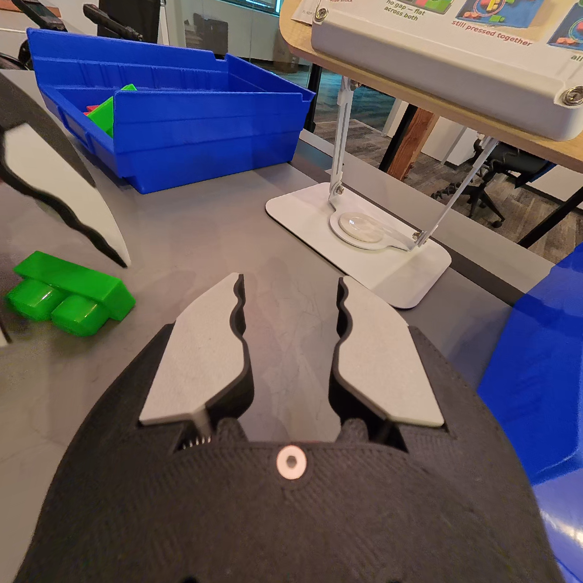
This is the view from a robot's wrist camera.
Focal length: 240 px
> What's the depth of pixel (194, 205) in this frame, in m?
Roughly 0.298 metres.
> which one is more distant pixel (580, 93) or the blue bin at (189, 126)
The blue bin at (189, 126).
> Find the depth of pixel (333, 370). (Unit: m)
Roughly 0.075 metres.
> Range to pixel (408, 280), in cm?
Roughly 28.1 centimetres.
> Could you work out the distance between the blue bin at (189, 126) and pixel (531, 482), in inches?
Roughly 14.6 inches.
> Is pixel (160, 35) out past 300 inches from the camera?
No.
